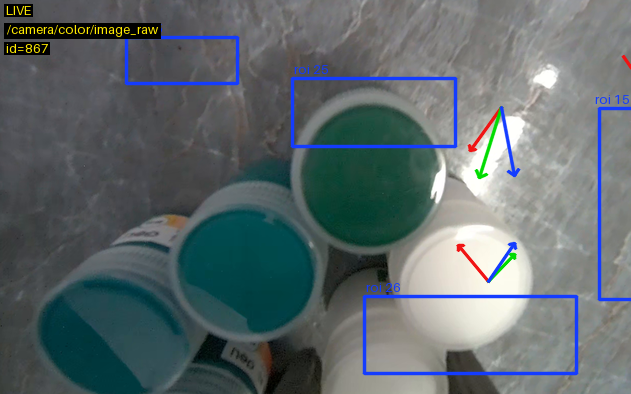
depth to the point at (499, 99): 9.2 cm.
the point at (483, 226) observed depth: 7.4 cm.
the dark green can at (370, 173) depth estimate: 7.0 cm.
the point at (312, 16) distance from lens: 9.0 cm.
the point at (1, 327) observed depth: 13.2 cm.
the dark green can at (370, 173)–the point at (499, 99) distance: 5.3 cm.
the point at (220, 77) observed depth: 9.8 cm.
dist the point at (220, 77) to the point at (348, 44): 3.6 cm.
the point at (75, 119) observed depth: 10.7 cm.
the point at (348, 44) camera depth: 9.1 cm.
